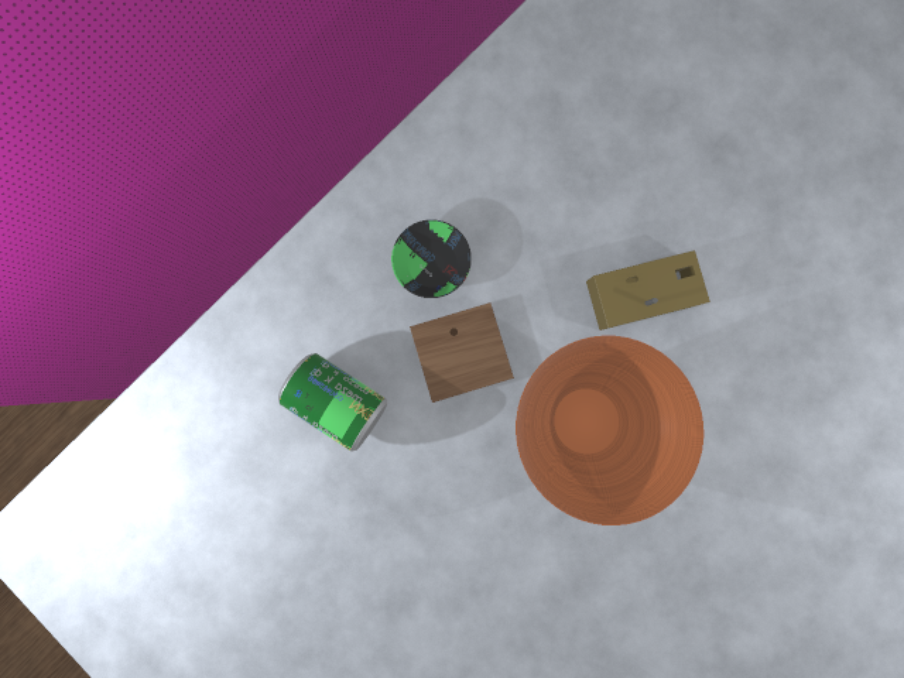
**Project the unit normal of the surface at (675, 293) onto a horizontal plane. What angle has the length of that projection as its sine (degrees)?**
0°.

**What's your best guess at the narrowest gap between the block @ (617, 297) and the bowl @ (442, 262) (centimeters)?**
15.2 cm.

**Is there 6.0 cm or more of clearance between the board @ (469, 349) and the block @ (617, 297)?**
Yep.

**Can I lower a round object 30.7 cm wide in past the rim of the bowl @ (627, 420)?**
Nope.

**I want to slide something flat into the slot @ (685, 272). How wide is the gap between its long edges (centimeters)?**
1.3 cm.

